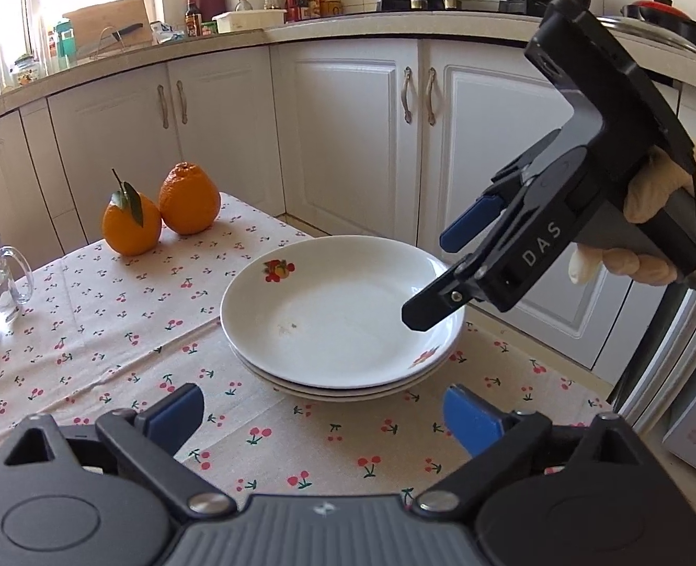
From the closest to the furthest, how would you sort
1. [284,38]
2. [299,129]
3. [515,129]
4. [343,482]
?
[343,482] < [515,129] < [284,38] < [299,129]

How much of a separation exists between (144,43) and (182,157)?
0.584m

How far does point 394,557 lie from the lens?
0.141 ft

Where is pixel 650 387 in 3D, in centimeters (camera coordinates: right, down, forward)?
(48.5, 15.9, 46.5)

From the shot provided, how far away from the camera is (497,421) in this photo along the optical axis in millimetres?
104

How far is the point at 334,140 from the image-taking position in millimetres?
1139

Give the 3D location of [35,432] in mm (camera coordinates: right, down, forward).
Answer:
(-73, 35, 64)

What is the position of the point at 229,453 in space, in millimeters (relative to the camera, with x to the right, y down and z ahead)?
(-74, 108, 222)

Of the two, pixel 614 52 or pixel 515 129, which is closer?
pixel 614 52

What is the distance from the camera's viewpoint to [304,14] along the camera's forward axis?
4.265 feet

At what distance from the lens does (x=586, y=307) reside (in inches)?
30.19

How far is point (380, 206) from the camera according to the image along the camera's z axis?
1122mm

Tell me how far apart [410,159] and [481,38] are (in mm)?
372

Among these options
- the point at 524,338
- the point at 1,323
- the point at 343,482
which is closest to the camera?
the point at 343,482

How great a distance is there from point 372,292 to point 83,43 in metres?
1.454

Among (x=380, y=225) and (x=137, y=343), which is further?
(x=380, y=225)

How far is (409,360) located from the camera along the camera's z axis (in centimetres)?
27.4

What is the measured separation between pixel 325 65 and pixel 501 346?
1.004 meters

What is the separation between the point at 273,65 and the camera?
1172 millimetres

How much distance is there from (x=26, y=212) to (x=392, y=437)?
3.753 feet

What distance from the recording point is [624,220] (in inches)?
6.49

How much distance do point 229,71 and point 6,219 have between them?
832 millimetres

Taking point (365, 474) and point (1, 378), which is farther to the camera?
point (1, 378)
